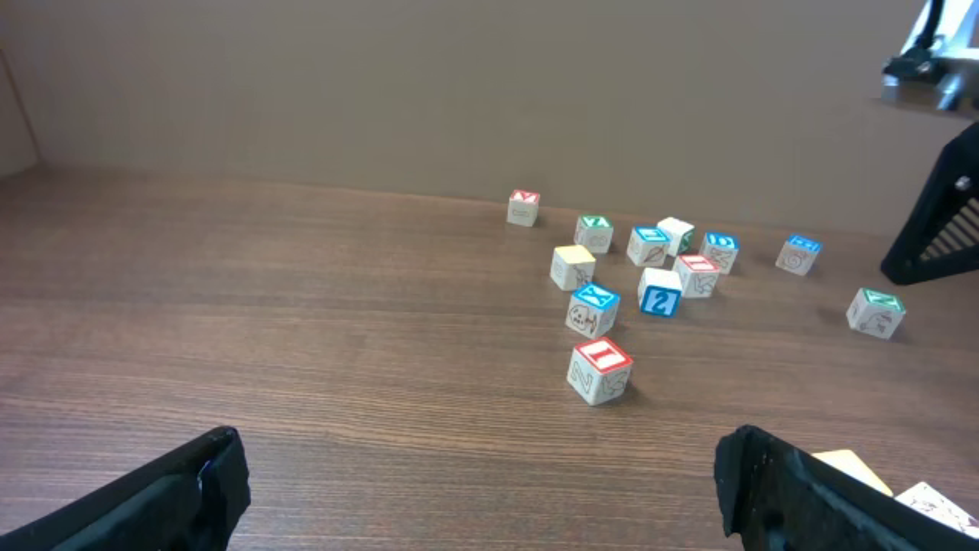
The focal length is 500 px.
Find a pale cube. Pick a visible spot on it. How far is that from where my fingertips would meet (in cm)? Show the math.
Where the fingertips would meet: at (485, 453), depth: about 9.5 cm
Pale cube: at (600, 369), depth: about 32.5 cm
Ahead = object depth - fingertip depth = 32.5 - 9.5 = 23.0 cm
Right of the fingertips: about 7.3 cm
Down from the fingertips: about 2.6 cm
Total distance = sqrt(ahead^2 + right^2 + down^2) = sqrt(23.0^2 + 7.3^2 + 2.6^2) = 24.3 cm
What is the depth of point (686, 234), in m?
0.52
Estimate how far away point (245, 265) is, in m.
0.44
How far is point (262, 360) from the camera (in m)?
0.34
